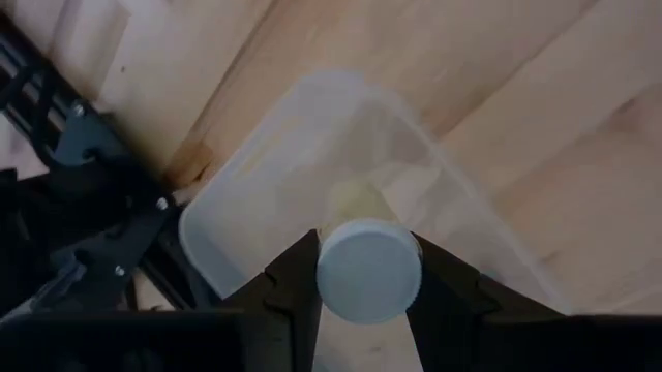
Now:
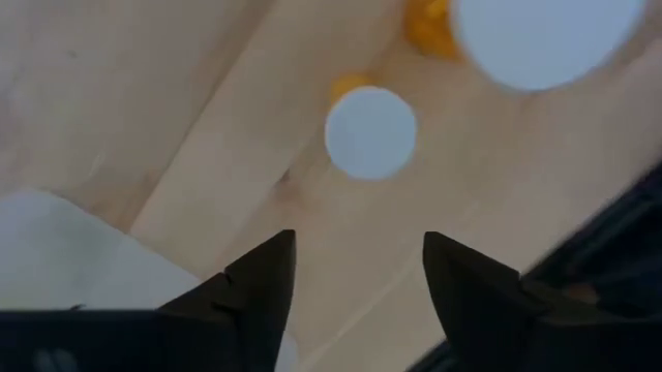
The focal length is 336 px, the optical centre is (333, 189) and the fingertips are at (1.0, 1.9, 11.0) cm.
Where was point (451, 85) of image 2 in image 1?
out of view
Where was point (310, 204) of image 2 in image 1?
[646, 137]
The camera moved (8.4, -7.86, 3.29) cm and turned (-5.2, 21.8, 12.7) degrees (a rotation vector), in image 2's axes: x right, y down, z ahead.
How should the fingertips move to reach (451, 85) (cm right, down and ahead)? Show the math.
Same point in image 1: out of view, so can't triangulate
Estimated depth ≈ 14.9 cm
Right of the camera = (x - centre x) · depth / focal length = (451 - 333) · 14.9 / 336 = 5.2 cm
Down from the camera = (y - centre y) · depth / focal length = (85 - 189) · 14.9 / 336 = -4.6 cm
From the fingertips = (right, down, depth) - fingertips = (5.2, -4.6, 14.9) - (1.0, 1.9, 11.0) = (4.2, -6.5, 3.9) cm
Between the fingers? no
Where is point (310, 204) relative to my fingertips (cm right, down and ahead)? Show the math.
Same point in image 1: (646, 137)
Lens distortion: small
Without the rotation = (646, 137) rotated by (5.2, -21.8, -12.7) degrees = (451, 77)
Parallax in x = 451 - 310 = 141 px
Pixels from centre = 451 - 333 = 118 px
Depth = (focal length · move right - pixels from centre · move ahead) / parallax = (336 · 8.4 - 118 · 3.29) / 141 = (2822.4 - 388.22) / 141 = 2434.18 / 141 = 17.3 cm
Right of the camera = (x - centre x) · depth / focal length = (310 - 333) · 17.3 / 336 = -1.2 cm
Down from the camera = (y - centre y) · depth / focal length = (204 - 189) · 17.3 / 336 = 0.8 cm
From the fingertips = (right, down, depth) - fingertips = (-1.2, 0.8, 17.3) - (1.0, 1.9, 11.0) = (-2.2, -1.1, 6.3) cm
Between the fingers? no
